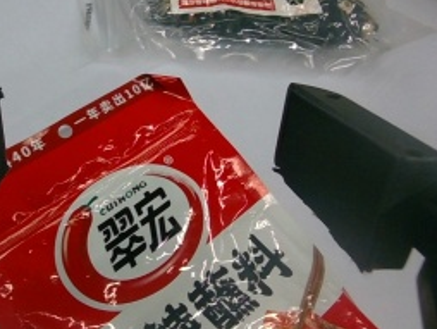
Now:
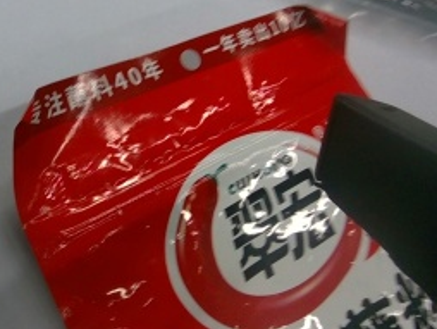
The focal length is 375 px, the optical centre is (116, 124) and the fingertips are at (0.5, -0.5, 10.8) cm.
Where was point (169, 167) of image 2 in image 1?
[55, 206]
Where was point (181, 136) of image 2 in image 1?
[62, 185]
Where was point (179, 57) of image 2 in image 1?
[57, 131]
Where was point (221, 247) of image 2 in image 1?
[95, 251]
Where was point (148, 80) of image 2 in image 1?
[36, 151]
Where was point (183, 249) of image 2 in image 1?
[67, 257]
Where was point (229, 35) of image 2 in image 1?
[93, 107]
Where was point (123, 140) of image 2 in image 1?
[22, 196]
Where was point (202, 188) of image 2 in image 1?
[79, 215]
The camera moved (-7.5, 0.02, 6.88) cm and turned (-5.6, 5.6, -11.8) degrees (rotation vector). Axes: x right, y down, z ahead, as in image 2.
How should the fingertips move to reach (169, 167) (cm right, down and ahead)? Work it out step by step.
In image 1: (55, 206)
Lens distortion: small
Corrected for the turn = (55, 206) rotated by (5.6, -5.6, 11.8) degrees = (6, 152)
Shift in x = 6 − 169 = -163 px
Pixels from centre = 6 − 116 = -110 px
Depth = (focal length × move right − pixels from centre × move ahead) / shift = (375 × (-7.5) − (-110) × 6.88) / (-163) = (-2812.5 − (-756.8)) / (-163) = -2055.7 / (-163) = 12.6 cm
Right of the camera = (x − centre x) × depth / focal length = (169 − 116) × 12.6 / 375 = 1.8 cm
Down from the camera = (y − centre y) × depth / focal length = (167 − 124) × 12.6 / 375 = 1.4 cm
From the fingertips = (right, down, depth) − fingertips = (1.8, 1.4, 12.6) − (0.5, -0.5, 10.8) = (1.3, 1.9, 1.8) cm
Between the fingers? no
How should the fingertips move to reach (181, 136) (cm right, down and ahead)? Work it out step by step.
In image 1: (62, 185)
Lens distortion: small
Corrected for the turn = (62, 185) rotated by (5.6, -5.6, 11.8) degrees = (17, 133)
Shift in x = 17 − 181 = -164 px
Pixels from centre = 17 − 116 = -99 px
Depth = (focal length × move right − pixels from centre × move ahead) / shift = (375 × (-7.5) − (-99) × 6.88) / (-164) = (-2812.5 − (-681.12)) / (-164) = -2131.38 / (-164) = 13.0 cm
Right of the camera = (x − centre x) × depth / focal length = (181 − 116) × 13.0 / 375 = 2.3 cm
Down from the camera = (y − centre y) × depth / focal length = (136 − 124) × 13.0 / 375 = 0.4 cm
From the fingertips = (right, down, depth) − fingertips = (2.3, 0.4, 13.0) − (0.5, -0.5, 10.8) = (1.8, 0.9, 2.2) cm
Between the fingers? no
